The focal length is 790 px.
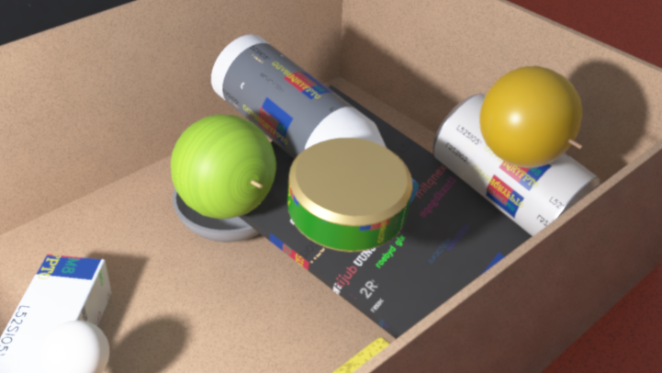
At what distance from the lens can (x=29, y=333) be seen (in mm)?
549

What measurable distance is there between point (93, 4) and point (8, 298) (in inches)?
21.41

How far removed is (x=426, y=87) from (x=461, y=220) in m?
0.203

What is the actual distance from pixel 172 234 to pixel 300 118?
166 mm

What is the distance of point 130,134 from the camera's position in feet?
2.379

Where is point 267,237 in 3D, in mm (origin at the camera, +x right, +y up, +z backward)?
(-50, -40, -628)

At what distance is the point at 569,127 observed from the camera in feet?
1.798

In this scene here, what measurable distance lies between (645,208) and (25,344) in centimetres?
44.4

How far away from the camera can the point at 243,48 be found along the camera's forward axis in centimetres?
65.7

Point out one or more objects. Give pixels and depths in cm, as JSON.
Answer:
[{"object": "can", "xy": [505, 180], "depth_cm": 60.5}, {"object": "bottle", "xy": [286, 98], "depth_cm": 62.3}, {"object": "ball", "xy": [75, 353], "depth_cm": 50.2}]

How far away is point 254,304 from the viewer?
629mm

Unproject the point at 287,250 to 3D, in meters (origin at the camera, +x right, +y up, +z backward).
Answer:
(-0.034, -0.050, -0.619)

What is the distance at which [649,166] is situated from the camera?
0.526 metres

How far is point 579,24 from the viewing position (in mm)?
1017

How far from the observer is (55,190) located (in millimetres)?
697

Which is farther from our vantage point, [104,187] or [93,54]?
[104,187]
